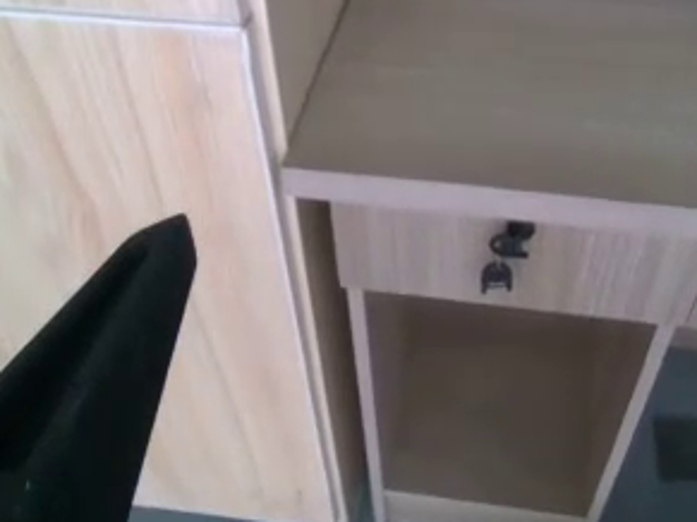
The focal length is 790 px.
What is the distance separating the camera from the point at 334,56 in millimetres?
617

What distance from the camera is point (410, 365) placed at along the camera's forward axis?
3.337ft

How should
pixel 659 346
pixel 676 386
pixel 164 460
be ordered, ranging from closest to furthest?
1. pixel 659 346
2. pixel 164 460
3. pixel 676 386

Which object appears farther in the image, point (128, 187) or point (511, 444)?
point (511, 444)

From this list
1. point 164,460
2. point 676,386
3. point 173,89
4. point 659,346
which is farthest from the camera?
point 676,386

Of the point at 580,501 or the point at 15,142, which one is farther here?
the point at 580,501

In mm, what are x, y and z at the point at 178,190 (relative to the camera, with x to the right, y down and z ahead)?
(-118, -49, 561)

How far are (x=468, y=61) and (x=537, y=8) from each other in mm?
95

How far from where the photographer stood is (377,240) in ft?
1.907

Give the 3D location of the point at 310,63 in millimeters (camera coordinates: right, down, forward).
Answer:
(-28, -145, 585)

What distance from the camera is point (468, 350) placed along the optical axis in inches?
40.47

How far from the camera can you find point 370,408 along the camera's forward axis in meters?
0.771

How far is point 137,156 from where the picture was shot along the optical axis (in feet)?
1.787

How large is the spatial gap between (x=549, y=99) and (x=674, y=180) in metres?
0.112

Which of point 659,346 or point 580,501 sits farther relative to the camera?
point 580,501

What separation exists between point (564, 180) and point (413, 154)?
104 millimetres

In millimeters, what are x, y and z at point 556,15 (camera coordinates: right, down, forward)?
(172, -203, 640)

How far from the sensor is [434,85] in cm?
59.0

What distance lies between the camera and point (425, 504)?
0.924 meters

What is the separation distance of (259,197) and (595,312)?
0.270 m

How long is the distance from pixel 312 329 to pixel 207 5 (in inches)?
11.71

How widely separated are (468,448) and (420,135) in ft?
1.682

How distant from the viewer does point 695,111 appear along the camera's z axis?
1.831 feet
